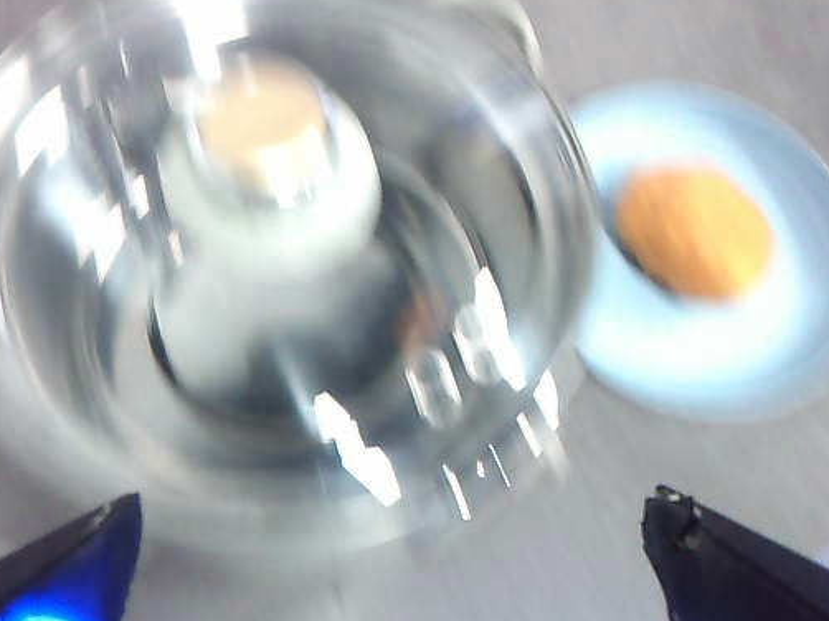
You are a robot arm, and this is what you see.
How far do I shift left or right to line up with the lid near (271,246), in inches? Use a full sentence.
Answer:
Measured sideways from the fingers, the position of the lid near (271,246) is 1.7 in to the left.
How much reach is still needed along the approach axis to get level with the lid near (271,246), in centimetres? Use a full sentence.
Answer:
The forward offset of the lid near (271,246) from the gripper's fingertips along the tool axis is 13.7 cm.
